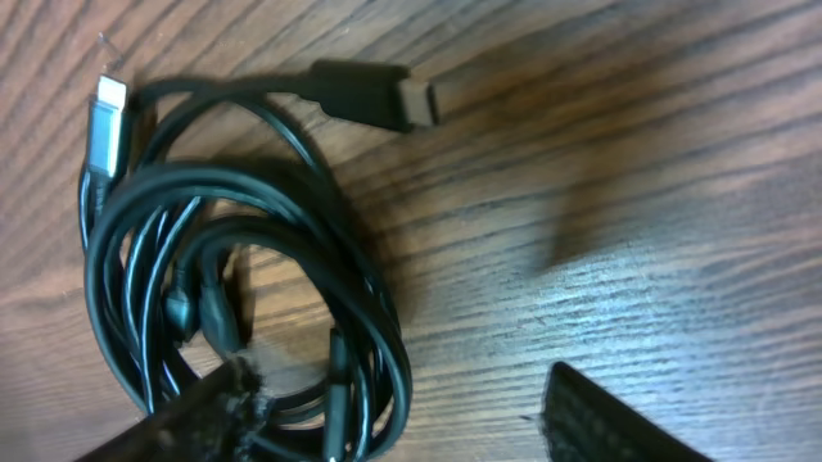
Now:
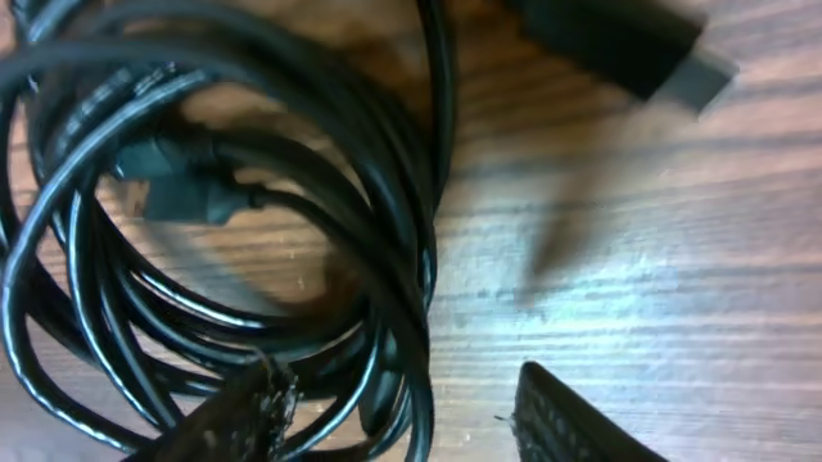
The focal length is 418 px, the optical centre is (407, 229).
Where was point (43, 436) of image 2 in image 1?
out of view
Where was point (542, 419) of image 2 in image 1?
on the gripper
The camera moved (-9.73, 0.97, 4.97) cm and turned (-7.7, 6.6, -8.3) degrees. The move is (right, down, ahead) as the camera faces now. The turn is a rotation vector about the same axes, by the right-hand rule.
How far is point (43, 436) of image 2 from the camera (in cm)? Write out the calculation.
Same point in image 1: out of view, so can't triangulate
Depth by eye ~ 23.3 cm
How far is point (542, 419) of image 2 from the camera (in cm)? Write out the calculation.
Same point in image 1: it moves with the camera, so can't triangulate
Depth by eye ~ 7.8 cm
